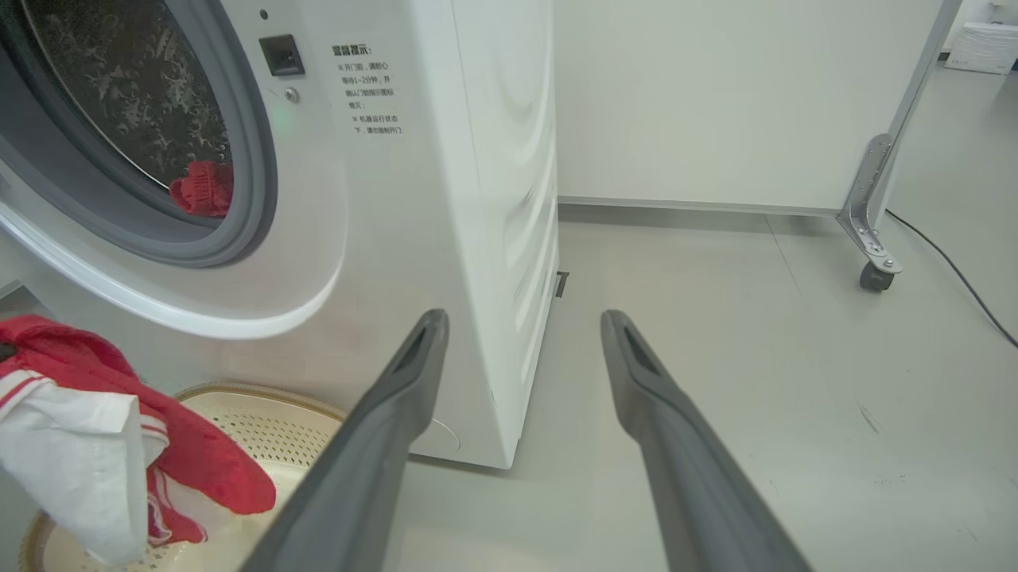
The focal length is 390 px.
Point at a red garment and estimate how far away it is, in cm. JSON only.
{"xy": [200, 191], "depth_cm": 38.9}
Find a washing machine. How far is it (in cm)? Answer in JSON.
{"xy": [369, 106], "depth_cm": 22.6}
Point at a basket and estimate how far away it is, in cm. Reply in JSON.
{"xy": [281, 423], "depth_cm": 48.1}
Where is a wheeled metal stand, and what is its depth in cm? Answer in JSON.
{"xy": [881, 268], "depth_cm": 67.1}
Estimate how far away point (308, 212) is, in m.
0.305
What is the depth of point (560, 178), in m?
0.891
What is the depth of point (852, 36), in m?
0.616
